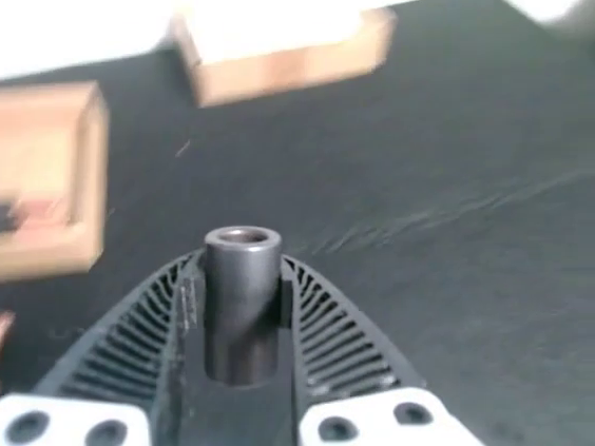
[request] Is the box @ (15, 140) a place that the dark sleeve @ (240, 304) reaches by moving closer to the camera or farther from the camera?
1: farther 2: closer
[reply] 1
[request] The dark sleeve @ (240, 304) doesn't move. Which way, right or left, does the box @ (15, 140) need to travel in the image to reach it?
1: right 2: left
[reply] 1
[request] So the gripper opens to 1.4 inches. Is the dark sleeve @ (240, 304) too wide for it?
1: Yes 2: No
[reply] 2
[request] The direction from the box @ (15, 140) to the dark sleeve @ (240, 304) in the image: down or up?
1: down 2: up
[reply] 1
